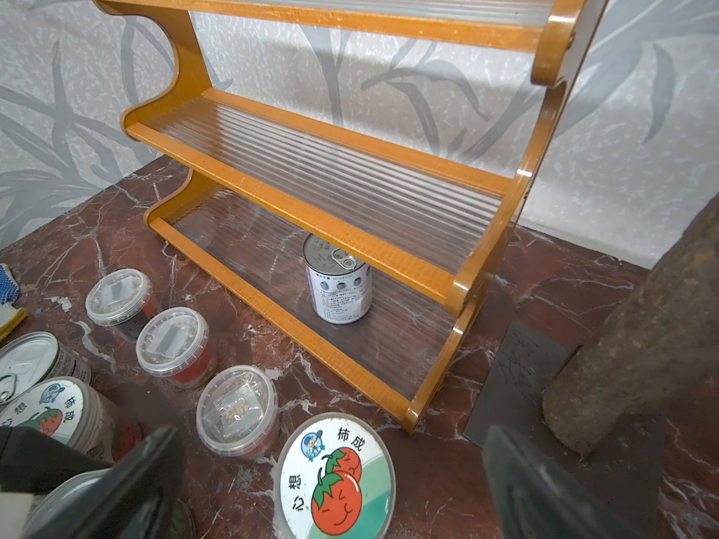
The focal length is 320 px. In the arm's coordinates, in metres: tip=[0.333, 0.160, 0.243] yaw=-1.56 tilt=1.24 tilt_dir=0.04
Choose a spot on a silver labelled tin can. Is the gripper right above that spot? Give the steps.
Silver labelled tin can: pixel (338, 273)
Where the gripper would land: (356, 520)
Gap right in the image ≈ -0.009 m
Gap up in the image ≈ 0.182 m
Image right, in the arm's axes = (cos(yaw), sin(yaw)) = (cos(-1.56), sin(-1.56)) = (0.011, -1.000)
Image up, in the arm's axes = (-sin(yaw), cos(yaw)) = (1.000, 0.011)
Move = gap right × image right + gap up × image up = -0.009 × (0.011, -1.000) + 0.182 × (1.000, 0.011) = (0.182, 0.011) m
Goal = tip + move = (0.333, 0.160) + (0.182, 0.011) = (0.515, 0.171) m
Distance to move = √(0.182² + 0.011²) = 0.182 m
Lined up (within 0.02 m)? 0.182 ≥ 0.02, so no
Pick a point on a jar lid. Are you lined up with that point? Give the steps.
Jar lid: pixel (171, 342)
Where the gripper would land: (356, 520)
Gap right in the image ≈ -0.188 m
Gap up in the image ≈ 0.142 m
Image right, in the arm's axes = (cos(yaw), sin(yaw)) = (cos(-1.56), sin(-1.56)) = (0.011, -1.000)
Image up, in the arm's axes = (-sin(yaw), cos(yaw)) = (1.000, 0.011)
Move = gap right × image right + gap up × image up = -0.188 × (0.011, -1.000) + 0.142 × (1.000, 0.011) = (0.140, 0.190) m
Goal = tip + move = (0.333, 0.160) + (0.140, 0.190) = (0.473, 0.350) m
Distance to move = √(0.140² + 0.190²) = 0.236 m
Lined up (within 0.02 m)? 0.236 ≥ 0.02, so no
